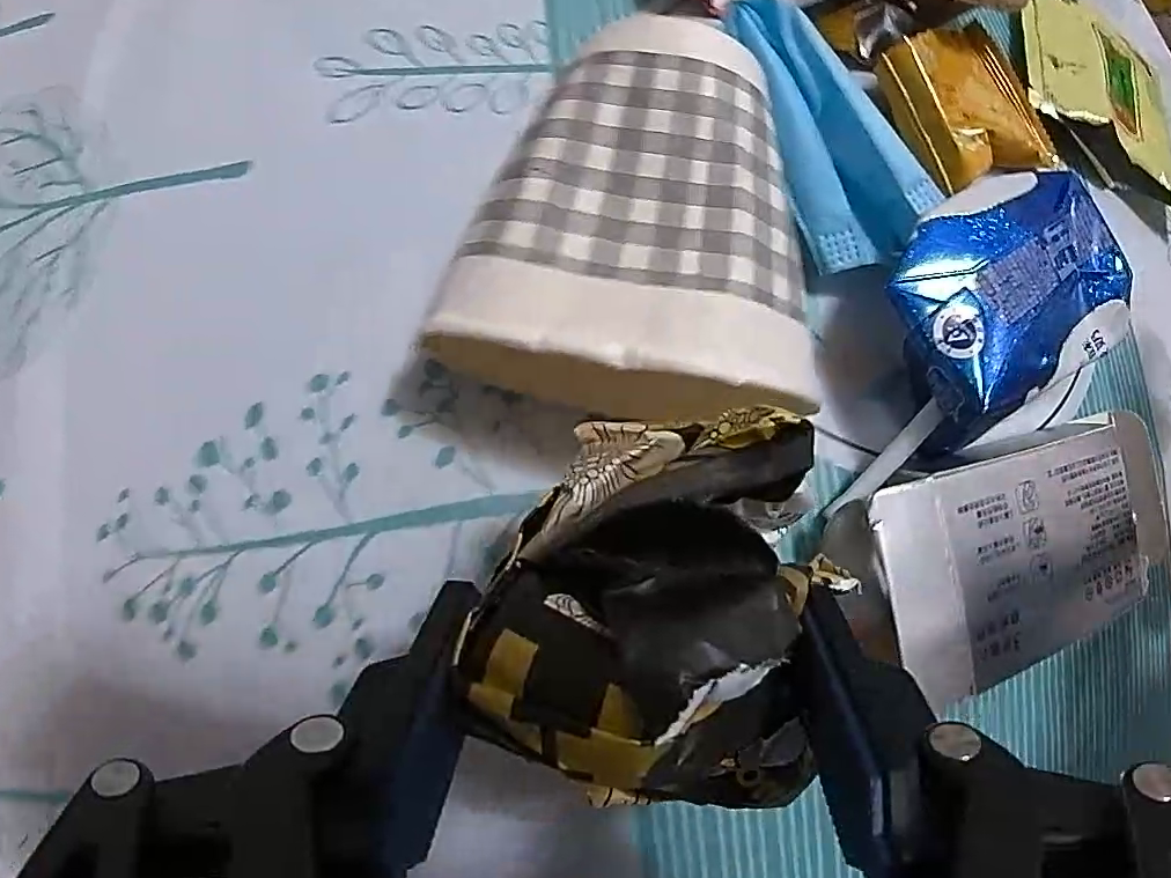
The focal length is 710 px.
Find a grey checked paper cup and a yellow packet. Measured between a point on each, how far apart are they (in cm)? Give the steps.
Grey checked paper cup: at (631, 220), depth ≈ 13.9 cm
Yellow packet: at (952, 116), depth ≈ 20.4 cm
Offset across the image ≈ 12.4 cm
Depth offset = 20.4 − 13.9 = 6.5 cm
Distance = √(offset across the image² + depth offset²) = √(12.4² + 6.5²) = 14.0 cm
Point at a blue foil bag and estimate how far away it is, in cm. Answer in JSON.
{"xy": [1013, 301], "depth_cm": 16.9}
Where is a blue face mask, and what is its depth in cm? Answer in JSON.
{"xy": [816, 127], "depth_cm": 18.2}
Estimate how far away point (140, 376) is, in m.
0.15
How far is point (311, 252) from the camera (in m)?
0.17
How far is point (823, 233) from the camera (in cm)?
18.7
